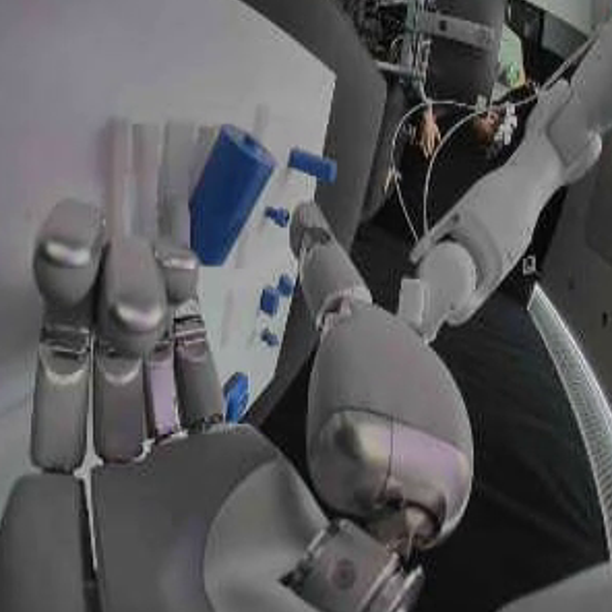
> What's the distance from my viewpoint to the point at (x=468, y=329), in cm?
Roughly 196.6cm from the viewpoint.
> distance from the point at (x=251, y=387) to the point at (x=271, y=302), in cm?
That's roughly 15.2cm.
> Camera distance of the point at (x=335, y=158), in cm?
It's roughly 39.3cm from the lens.
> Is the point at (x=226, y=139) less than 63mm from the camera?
no
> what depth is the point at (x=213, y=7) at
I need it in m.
About 0.112m from the camera.
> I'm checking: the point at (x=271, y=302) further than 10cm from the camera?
yes
